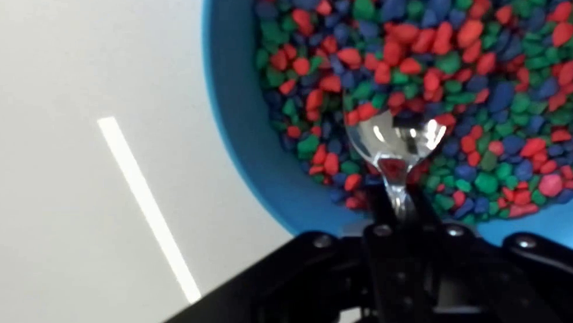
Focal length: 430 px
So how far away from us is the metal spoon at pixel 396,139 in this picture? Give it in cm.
15.6
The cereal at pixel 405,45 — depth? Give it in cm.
14.2
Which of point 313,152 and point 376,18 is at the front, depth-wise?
point 376,18
